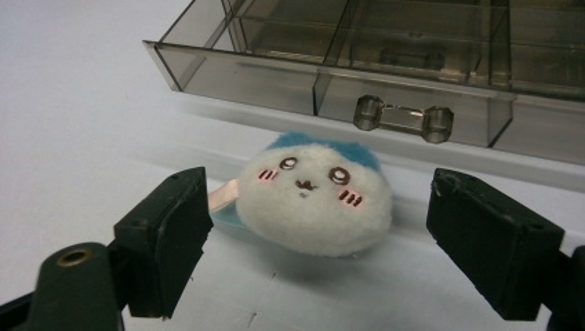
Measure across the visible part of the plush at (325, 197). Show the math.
Actual span ≈ 6.3 cm
Edges: (237, 183), (391, 208)
Span in pixels = sqrt((391 - 237)^2 + (208 - 183)^2) = 156 px
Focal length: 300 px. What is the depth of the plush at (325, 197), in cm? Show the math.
Distance from the camera = focal length * actual span / span in pixels = 300 * 6.3 / 156 = 12.1 cm
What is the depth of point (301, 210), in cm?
11.0
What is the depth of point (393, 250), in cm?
13.0
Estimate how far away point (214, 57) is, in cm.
12.3
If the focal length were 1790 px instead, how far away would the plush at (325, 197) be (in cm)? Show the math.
Distance from the camera = focal length * actual span / span in pixels = 1790 * 6.3 / 156 = 72.3 cm
